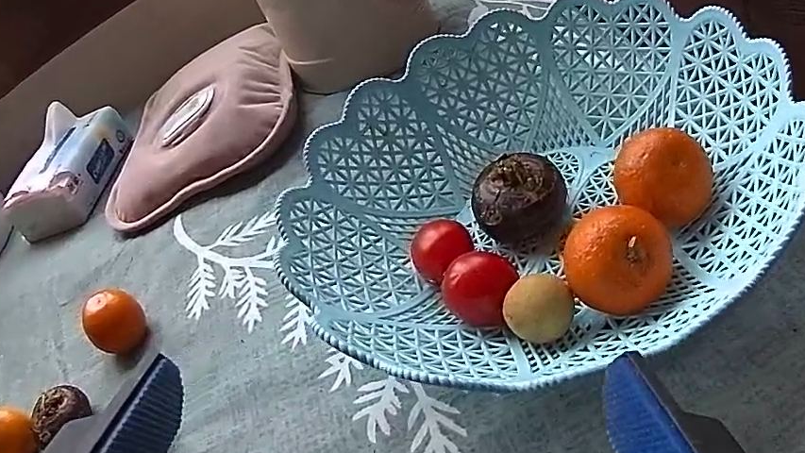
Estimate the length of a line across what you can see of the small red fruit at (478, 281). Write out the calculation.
True size ≈ 2.8 cm
Opposite edges: (465, 322), (488, 252)
Apparent size = √((488 − 465)² + (322 − 252)²) = 74 px
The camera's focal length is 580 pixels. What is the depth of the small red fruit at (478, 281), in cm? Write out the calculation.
Distance from the camera = focal length × true size ÷ apparent size = 580 × 2.8 ÷ 74 = 21.9 cm
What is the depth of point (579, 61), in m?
0.28
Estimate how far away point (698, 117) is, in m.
0.23
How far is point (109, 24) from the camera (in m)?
0.60
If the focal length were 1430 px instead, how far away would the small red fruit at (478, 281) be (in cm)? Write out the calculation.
Distance from the camera = focal length × true size ÷ apparent size = 1430 × 2.8 ÷ 74 = 54.1 cm
